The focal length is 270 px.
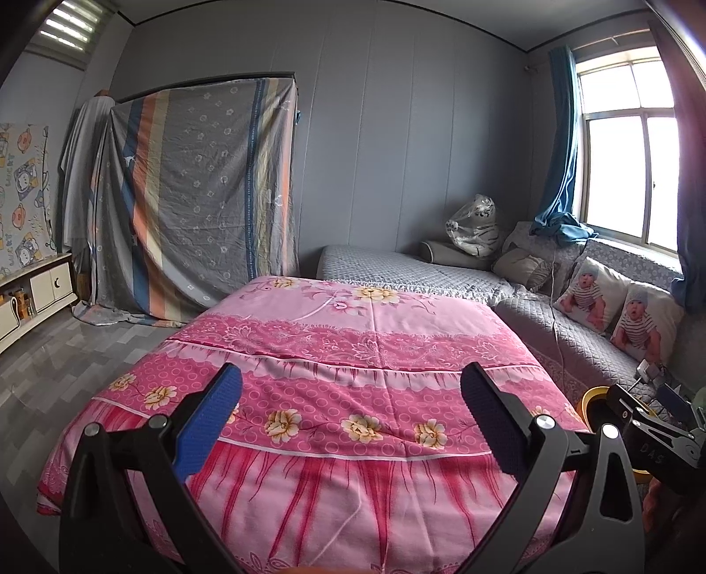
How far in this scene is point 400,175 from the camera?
80.83 inches

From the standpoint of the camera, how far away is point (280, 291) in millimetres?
695

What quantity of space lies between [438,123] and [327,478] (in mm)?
2458

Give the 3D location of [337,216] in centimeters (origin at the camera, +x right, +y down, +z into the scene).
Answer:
(-12.9, -55.7, 209.7)

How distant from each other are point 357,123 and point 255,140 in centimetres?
90.0

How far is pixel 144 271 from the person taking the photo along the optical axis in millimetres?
1460

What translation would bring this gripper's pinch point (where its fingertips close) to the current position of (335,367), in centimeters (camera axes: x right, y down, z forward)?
(-2.8, 8.9, 27.7)

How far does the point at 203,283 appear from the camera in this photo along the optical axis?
1.563 meters

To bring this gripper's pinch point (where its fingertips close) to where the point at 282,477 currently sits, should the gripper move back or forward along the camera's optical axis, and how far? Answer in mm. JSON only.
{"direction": "forward", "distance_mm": 73}

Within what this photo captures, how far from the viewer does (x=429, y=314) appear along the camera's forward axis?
2.093 ft

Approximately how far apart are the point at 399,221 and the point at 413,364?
1.878 meters

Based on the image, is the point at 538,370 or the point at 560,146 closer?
the point at 538,370

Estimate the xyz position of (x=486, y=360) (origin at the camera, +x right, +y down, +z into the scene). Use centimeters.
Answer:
(24.5, 13.4, 44.7)

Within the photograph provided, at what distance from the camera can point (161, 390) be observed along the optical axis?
0.279 meters

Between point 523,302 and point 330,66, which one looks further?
point 330,66

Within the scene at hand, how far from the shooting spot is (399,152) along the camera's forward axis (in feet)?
6.528

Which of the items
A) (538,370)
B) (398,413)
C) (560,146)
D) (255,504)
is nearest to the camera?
(255,504)

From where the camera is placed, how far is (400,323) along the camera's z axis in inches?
23.11

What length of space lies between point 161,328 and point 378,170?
196.6cm

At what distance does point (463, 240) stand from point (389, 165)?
0.835 metres

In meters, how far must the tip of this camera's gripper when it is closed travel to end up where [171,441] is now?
0.091

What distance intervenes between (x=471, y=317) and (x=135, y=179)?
205.6 cm

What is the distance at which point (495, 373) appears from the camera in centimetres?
40.4

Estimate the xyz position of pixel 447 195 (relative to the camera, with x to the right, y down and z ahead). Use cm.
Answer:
(80.6, -78.7, 214.2)

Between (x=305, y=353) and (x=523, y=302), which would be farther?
(x=523, y=302)

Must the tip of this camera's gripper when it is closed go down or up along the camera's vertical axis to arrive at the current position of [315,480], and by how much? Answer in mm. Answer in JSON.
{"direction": "down", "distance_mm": 146}

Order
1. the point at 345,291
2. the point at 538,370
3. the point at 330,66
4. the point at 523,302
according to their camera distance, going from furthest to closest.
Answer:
the point at 330,66 → the point at 523,302 → the point at 345,291 → the point at 538,370
